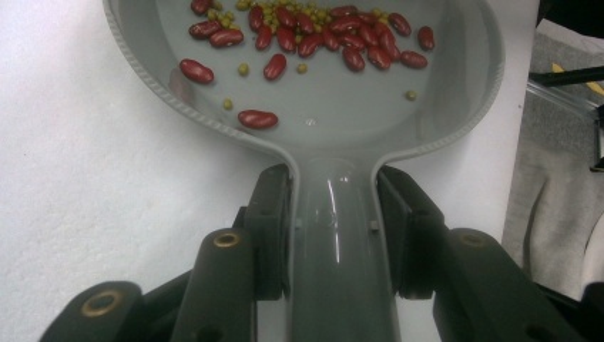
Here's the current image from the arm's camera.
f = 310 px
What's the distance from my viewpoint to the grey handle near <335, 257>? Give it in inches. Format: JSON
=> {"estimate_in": 3}
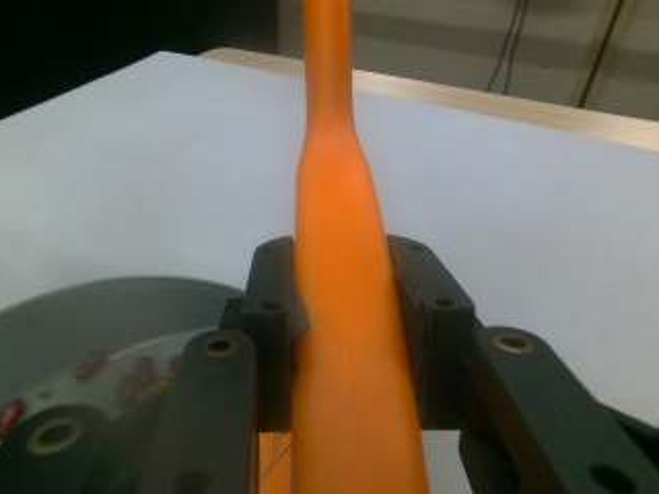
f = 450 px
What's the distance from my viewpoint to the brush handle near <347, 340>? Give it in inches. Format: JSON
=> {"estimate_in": 3}
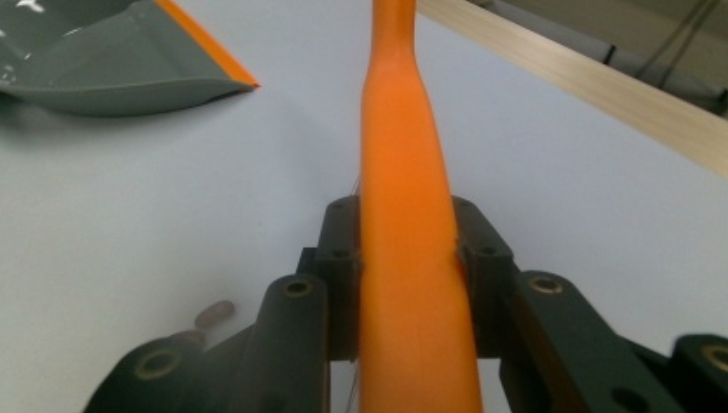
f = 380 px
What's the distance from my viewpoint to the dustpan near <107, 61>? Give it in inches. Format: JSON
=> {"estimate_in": 11}
